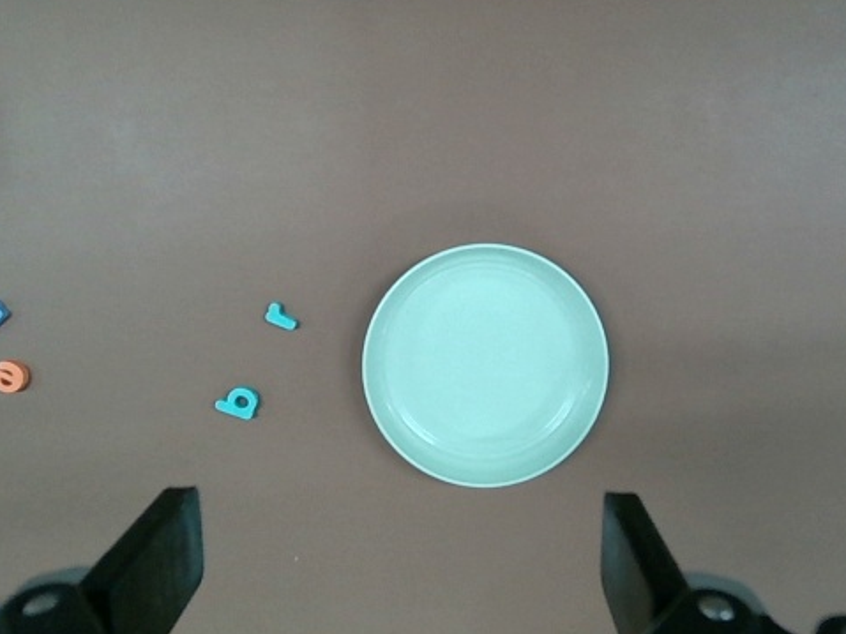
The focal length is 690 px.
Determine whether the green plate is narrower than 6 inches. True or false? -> false
